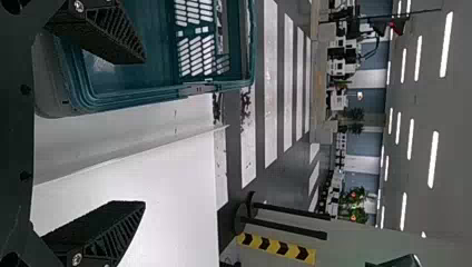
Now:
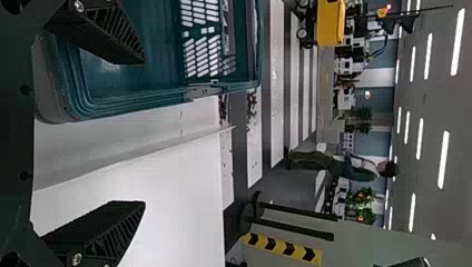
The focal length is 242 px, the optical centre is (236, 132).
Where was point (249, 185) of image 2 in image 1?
[243, 185]
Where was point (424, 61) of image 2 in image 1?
[415, 63]
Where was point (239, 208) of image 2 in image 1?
[234, 208]
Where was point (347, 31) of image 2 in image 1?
[340, 33]
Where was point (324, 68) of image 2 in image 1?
[317, 69]
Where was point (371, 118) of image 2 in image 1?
[363, 119]
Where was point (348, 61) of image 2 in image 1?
[341, 62]
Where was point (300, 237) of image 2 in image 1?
[293, 236]
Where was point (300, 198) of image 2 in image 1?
[293, 198]
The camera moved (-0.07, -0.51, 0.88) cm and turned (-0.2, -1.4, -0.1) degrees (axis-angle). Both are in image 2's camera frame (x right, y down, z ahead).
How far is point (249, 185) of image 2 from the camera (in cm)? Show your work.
Match in image 1: (243, 185)
Lens distortion: small
Without the rotation = (243, 185) rotated by (0.2, 1.4, 0.1) degrees = (249, 184)
Shift in y = 184 - 185 = -1 px, too small to triangulate
Estimated depth ≈ 267.2 cm
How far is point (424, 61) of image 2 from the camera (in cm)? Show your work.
Match in image 1: (415, 63)
Lens distortion: small
Without the rotation = (415, 63) rotated by (0.2, 1.4, 0.1) degrees = (425, 61)
Shift in x = 425 - 424 = 1 px, too small to triangulate
Estimated depth ≈ 711.0 cm
